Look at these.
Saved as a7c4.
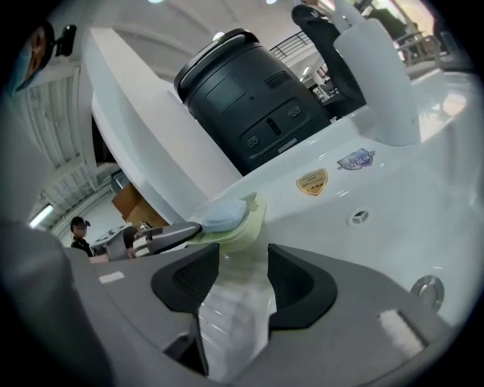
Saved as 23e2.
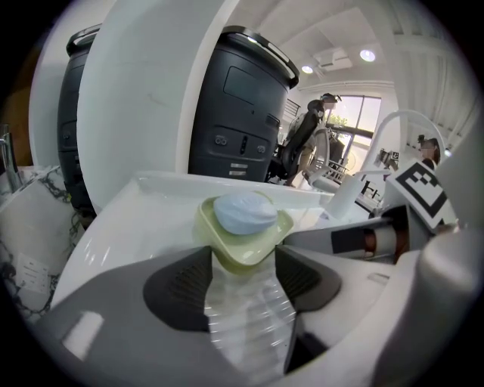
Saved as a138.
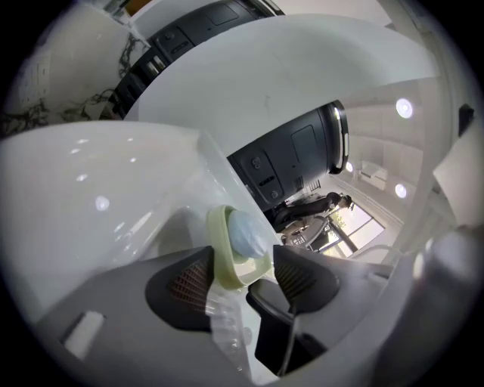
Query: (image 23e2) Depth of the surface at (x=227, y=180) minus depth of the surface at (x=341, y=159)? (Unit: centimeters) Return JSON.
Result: {"answer_cm": -200.5}
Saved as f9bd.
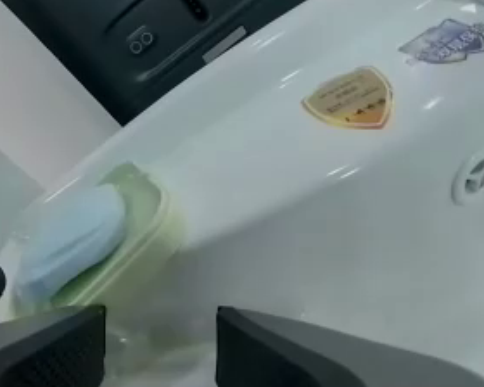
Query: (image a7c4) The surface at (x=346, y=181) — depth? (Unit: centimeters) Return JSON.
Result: {"answer_cm": 9.0}
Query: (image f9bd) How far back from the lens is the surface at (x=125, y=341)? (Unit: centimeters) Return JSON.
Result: {"answer_cm": 14.6}
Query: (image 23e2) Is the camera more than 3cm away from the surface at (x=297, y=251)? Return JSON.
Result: {"answer": true}
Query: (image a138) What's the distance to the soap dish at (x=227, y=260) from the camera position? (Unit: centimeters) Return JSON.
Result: {"answer_cm": 8.2}
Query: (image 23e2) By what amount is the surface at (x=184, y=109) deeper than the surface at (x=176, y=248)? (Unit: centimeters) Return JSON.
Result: {"answer_cm": 5.1}
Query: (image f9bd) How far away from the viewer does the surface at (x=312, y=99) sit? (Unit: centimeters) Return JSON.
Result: {"answer_cm": 13.0}
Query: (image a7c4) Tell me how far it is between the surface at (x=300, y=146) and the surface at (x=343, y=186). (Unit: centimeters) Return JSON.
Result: {"answer_cm": 9.3}
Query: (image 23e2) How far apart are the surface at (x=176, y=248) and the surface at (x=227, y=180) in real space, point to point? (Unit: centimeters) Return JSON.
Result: {"answer_cm": 13.0}
